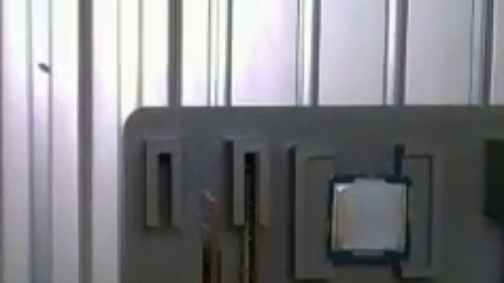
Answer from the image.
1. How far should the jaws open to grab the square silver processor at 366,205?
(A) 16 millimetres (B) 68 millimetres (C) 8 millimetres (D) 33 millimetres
D
